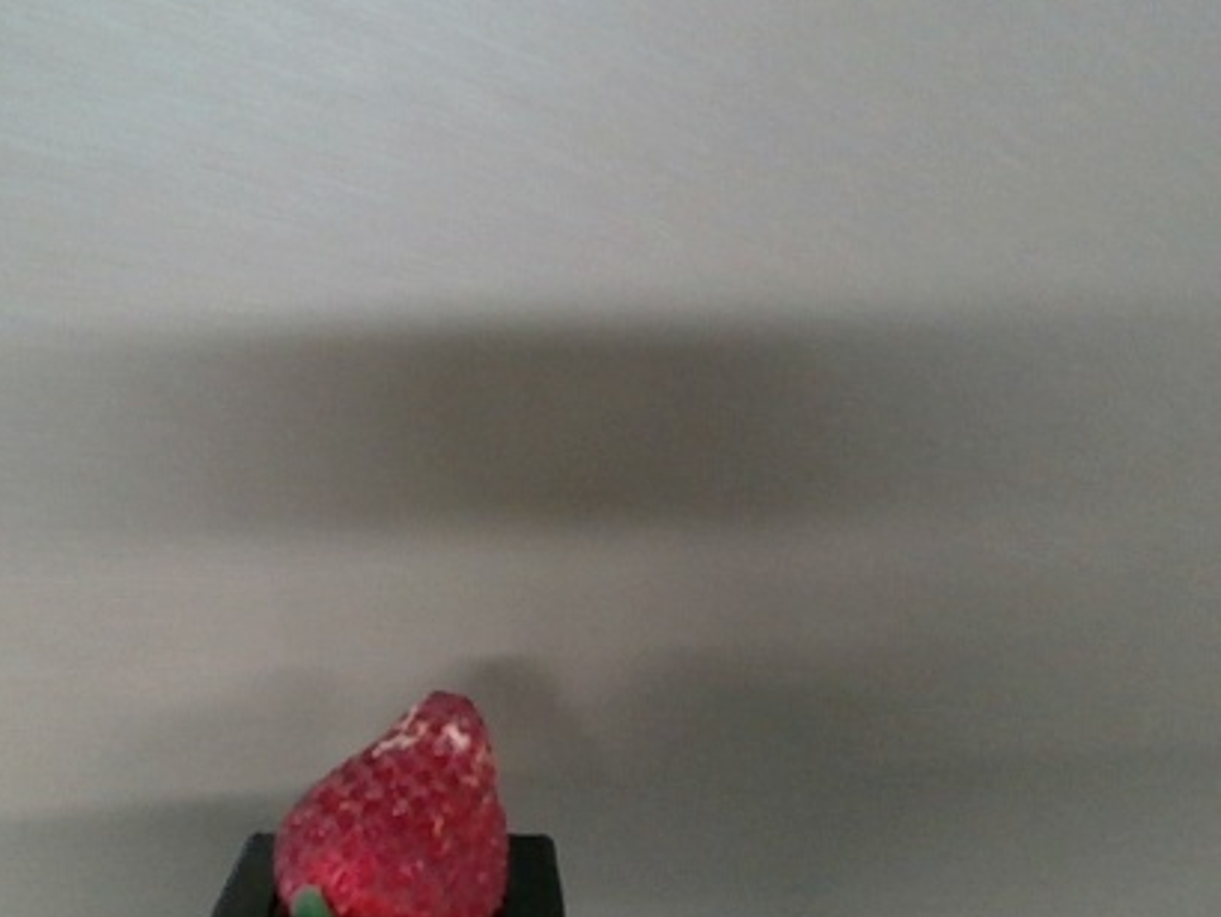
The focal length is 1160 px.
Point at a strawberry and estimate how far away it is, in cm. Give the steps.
Position in the image: (394, 844)
Opposite edges: (275, 857), (507, 857)
Apparent span = 507 − 275 = 232 px
Actual span ≈ 2.8 cm
Distance from the camera = focal length × actual span / apparent span = 1160 × 2.8 / 232 = 14.0 cm
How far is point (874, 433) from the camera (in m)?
0.17
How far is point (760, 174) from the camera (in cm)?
15.7
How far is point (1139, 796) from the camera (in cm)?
17.8
